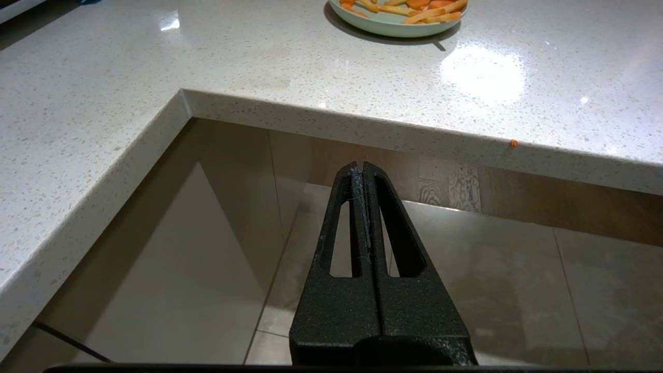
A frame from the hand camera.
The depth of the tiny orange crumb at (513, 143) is thirty-one centimetres.
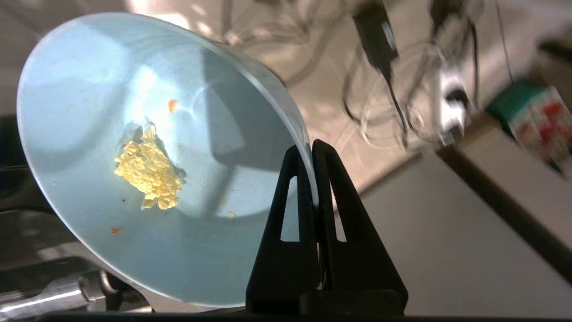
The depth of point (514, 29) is fifty-nine centimetres.
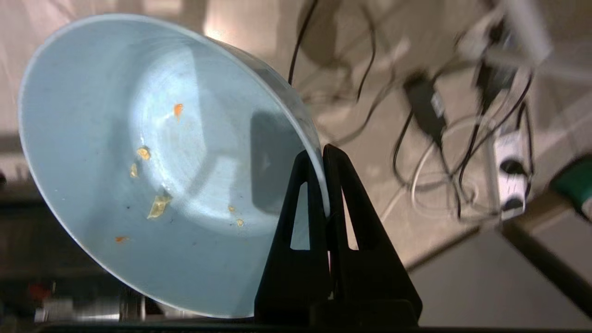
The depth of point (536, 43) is forty-one centimetres.
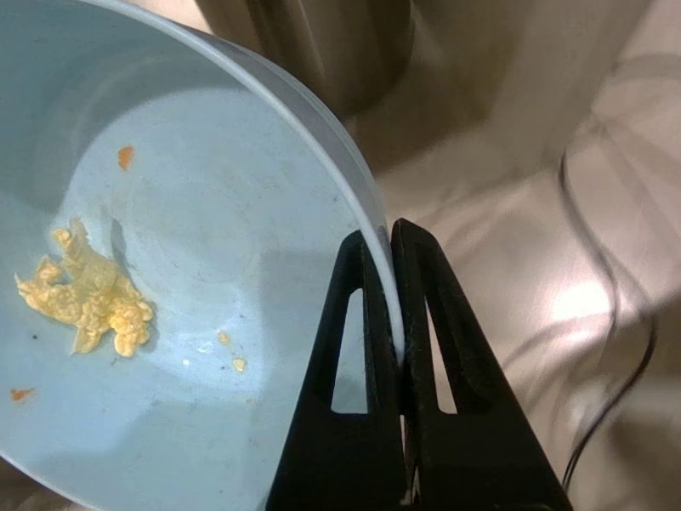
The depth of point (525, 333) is fifty-eight centimetres.
